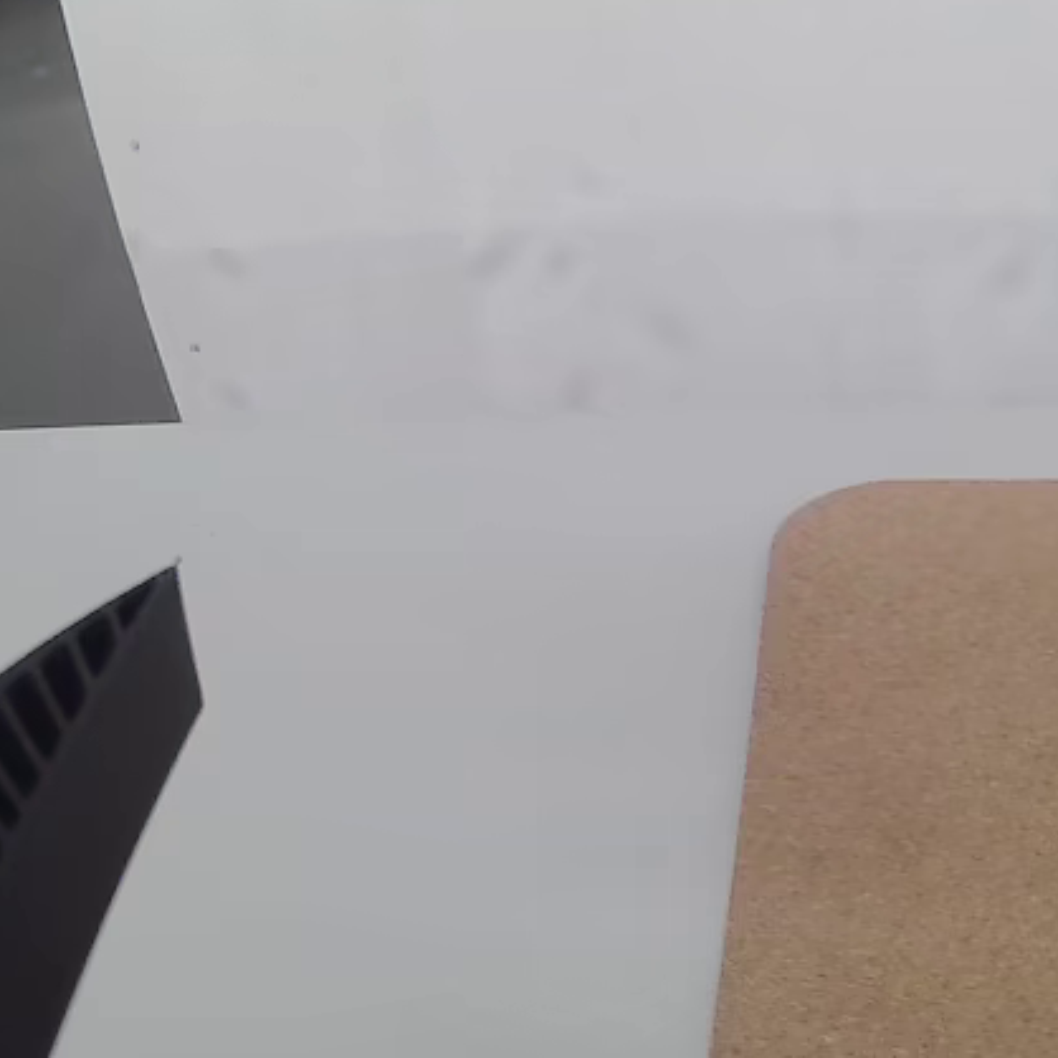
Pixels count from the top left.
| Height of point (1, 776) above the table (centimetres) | 22.1 |
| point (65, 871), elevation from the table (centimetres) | 21.1 |
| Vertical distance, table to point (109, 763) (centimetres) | 21.0 |
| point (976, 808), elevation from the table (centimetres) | 0.0 |
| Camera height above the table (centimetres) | 29.2 |
